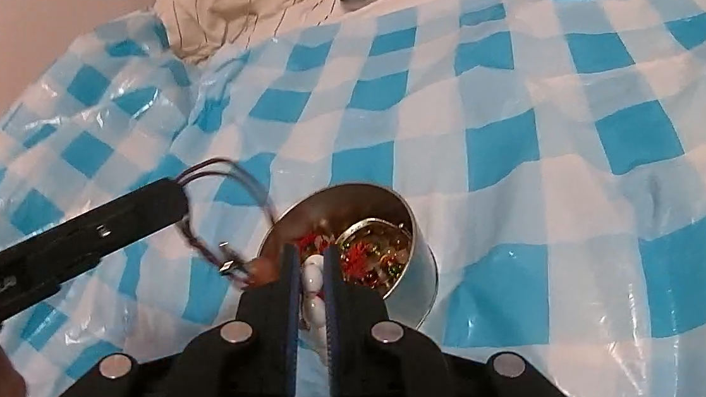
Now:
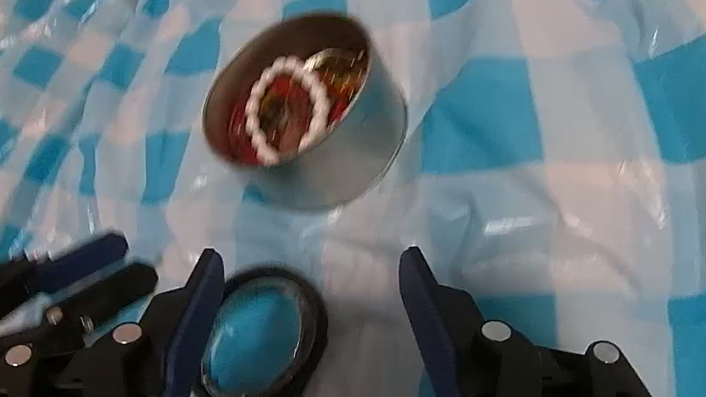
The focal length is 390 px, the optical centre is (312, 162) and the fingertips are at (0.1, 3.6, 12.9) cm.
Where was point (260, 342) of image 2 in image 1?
out of view
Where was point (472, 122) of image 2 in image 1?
[493, 303]
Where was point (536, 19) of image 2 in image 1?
[561, 203]
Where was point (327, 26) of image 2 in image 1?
[373, 193]
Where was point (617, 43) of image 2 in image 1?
[631, 228]
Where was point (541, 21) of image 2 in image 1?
[566, 206]
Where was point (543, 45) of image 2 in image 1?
[564, 227]
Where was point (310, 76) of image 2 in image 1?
[355, 240]
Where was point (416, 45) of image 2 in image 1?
[452, 214]
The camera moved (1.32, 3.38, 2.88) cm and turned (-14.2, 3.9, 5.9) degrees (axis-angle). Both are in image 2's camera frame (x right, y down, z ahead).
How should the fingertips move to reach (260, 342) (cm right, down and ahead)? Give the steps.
Same point in image 1: out of view, so can't triangulate
Estimated depth ≈ 17.1 cm
Right of the camera ≈ -2.5 cm
Down from the camera ≈ 8.6 cm
From the fingertips = (right, down, depth) - fingertips = (-2.5, 8.6, 17.1) - (0.1, 3.6, 12.9) = (-2.6, 5.0, 4.2) cm
If I closed now, would that point be between the fingertips? no
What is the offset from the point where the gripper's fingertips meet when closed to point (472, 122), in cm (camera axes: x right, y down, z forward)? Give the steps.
Same point in image 1: (493, 303)
Lens distortion: too large to triangulate
Estimated depth ≈ 15.6 cm
Right of the camera ≈ 6.8 cm
Down from the camera ≈ -1.7 cm
From the fingertips = (right, down, depth) - fingertips = (6.8, -1.7, 15.6) - (0.1, 3.6, 12.9) = (6.7, -5.3, 2.7) cm
If I closed now, would that point be between the fingertips? no
